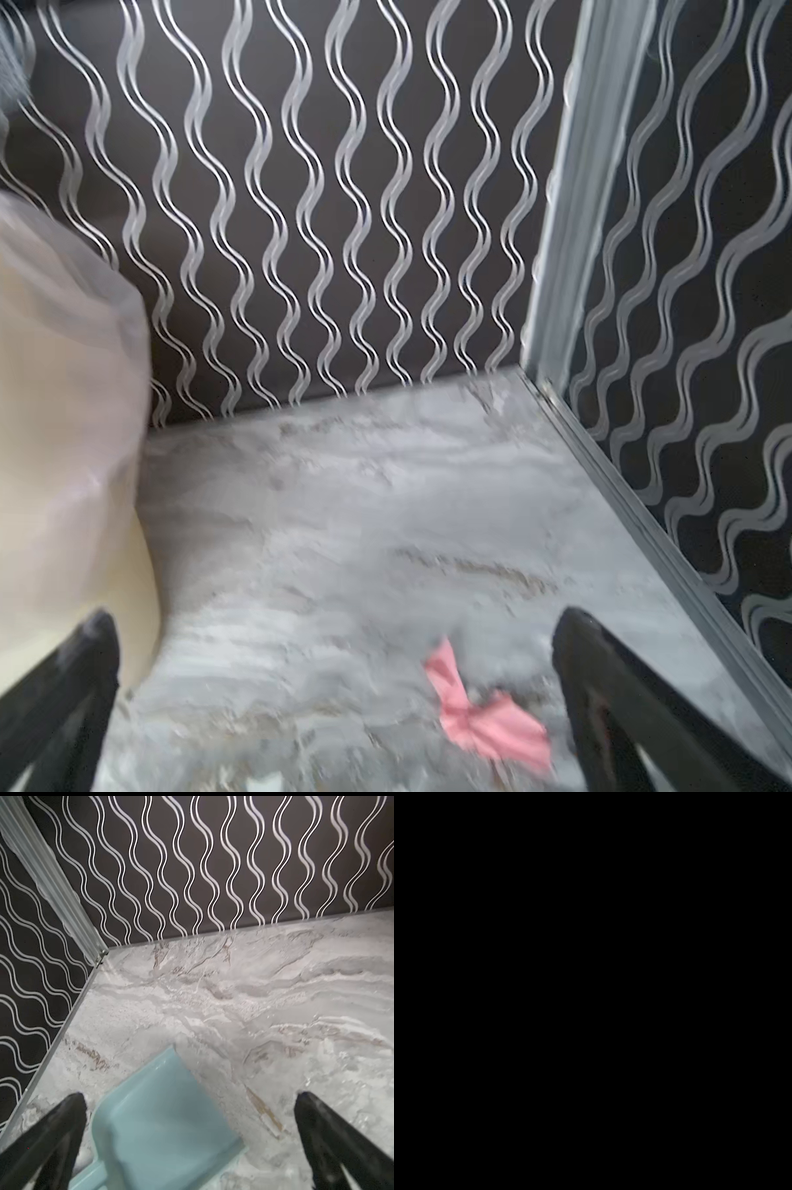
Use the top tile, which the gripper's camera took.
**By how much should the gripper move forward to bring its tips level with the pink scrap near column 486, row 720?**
8.6cm

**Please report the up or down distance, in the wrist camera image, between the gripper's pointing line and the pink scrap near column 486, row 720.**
down: 19.3cm

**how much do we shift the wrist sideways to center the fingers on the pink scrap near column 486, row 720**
right: 8.8cm

